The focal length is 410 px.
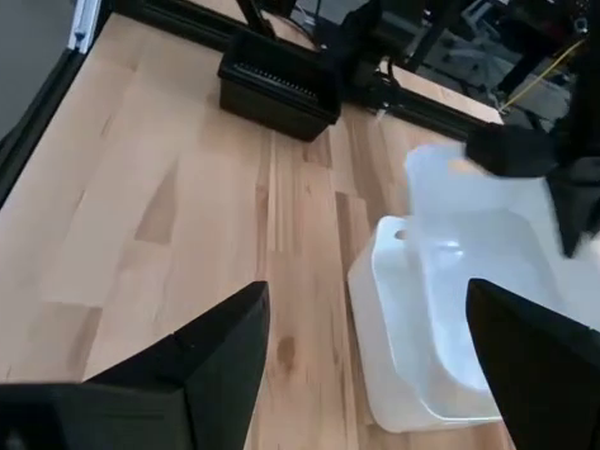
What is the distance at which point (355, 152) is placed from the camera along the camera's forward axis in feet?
1.950

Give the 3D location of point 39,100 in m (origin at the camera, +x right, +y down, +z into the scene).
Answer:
(-0.259, -0.124, 0.437)

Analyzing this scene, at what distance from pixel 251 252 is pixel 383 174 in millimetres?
258

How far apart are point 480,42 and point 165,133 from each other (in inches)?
121.64

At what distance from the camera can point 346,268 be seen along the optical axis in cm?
46.0

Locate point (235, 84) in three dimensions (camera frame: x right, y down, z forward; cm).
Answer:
(-7.5, -16.7, 49.9)

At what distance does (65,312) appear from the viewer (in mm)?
327

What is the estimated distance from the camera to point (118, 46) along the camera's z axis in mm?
533

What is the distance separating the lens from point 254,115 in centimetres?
53.5

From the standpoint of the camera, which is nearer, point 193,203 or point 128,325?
point 128,325

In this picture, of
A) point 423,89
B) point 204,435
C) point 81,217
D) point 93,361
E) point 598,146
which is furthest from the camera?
point 423,89

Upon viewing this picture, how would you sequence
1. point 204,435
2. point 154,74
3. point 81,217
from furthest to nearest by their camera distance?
1. point 154,74
2. point 81,217
3. point 204,435

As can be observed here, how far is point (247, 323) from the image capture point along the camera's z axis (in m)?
0.084

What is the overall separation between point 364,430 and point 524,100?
331.3cm

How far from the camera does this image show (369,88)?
66.6 cm

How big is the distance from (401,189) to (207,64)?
1.055 ft

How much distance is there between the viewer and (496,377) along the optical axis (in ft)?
0.284

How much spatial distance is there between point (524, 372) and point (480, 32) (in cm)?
336.8

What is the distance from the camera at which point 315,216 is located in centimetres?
48.8

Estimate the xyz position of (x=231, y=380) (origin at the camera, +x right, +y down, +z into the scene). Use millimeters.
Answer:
(-12, 29, 77)

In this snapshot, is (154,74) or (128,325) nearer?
(128,325)

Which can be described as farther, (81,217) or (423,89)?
(423,89)

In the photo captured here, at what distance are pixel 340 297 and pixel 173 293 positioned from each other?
6.55 inches
